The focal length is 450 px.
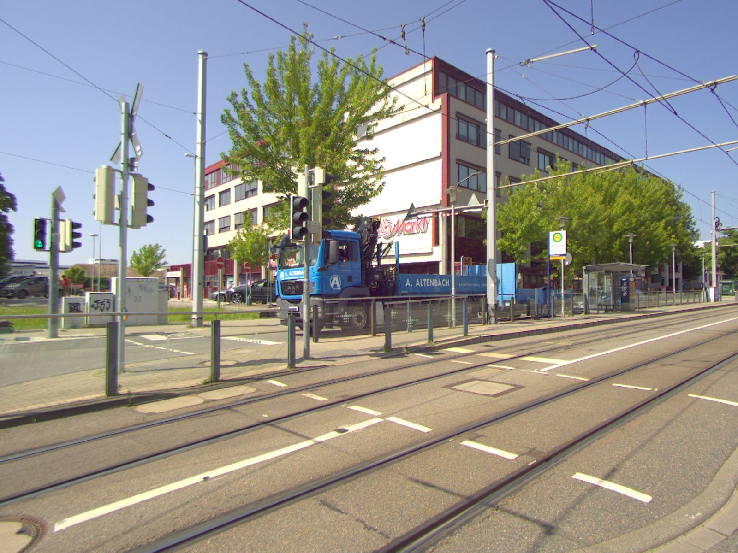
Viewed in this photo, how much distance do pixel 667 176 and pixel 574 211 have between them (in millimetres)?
23785

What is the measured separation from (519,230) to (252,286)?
17.6 m

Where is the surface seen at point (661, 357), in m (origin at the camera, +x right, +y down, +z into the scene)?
(5.76, 1.53, 8.88)

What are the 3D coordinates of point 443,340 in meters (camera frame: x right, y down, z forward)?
(1.82, 1.49, 11.02)

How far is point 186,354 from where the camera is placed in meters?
8.89

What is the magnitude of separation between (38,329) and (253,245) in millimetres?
16199

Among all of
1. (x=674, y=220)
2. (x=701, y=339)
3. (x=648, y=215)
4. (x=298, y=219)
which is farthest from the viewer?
(x=674, y=220)

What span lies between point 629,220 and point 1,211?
52.0 meters

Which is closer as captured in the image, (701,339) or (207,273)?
(701,339)

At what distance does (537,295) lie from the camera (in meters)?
18.5

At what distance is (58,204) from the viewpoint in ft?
42.6

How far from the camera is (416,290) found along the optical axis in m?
15.4

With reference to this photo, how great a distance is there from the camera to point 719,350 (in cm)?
979

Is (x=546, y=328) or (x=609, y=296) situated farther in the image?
(x=609, y=296)

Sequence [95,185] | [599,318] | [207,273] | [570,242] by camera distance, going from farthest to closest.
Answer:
[207,273]
[570,242]
[599,318]
[95,185]

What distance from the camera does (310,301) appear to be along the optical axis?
11120 mm

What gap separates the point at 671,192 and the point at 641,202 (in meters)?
7.94

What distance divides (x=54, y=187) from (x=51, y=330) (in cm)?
381

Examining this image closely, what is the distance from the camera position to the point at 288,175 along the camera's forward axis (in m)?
17.5

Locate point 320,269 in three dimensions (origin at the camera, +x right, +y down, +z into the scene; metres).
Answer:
(-1.36, -0.19, 12.76)

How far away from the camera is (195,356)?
8606 mm

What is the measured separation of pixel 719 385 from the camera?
646 centimetres

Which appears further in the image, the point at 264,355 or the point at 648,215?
the point at 648,215
